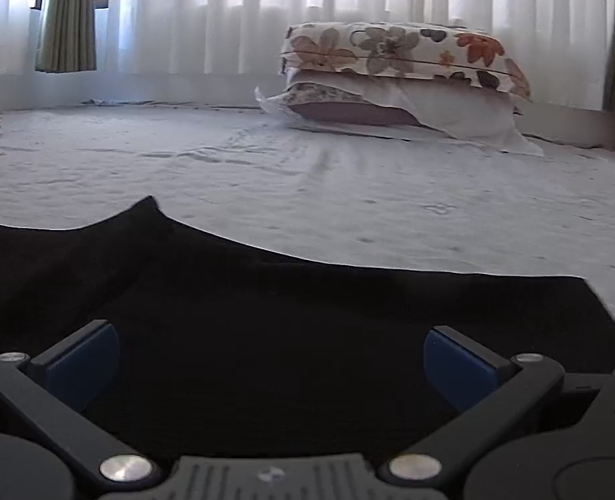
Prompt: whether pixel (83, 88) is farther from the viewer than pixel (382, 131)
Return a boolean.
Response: true

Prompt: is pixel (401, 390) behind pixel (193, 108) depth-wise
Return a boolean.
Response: false

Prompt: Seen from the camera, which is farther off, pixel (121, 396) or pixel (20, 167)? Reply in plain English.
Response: It's pixel (20, 167).

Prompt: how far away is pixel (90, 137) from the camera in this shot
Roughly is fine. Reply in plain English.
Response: The depth is 984mm.

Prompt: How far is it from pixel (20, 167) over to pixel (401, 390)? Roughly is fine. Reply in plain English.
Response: It comes to 632mm.

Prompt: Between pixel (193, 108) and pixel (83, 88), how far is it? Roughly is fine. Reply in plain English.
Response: I get 498mm.

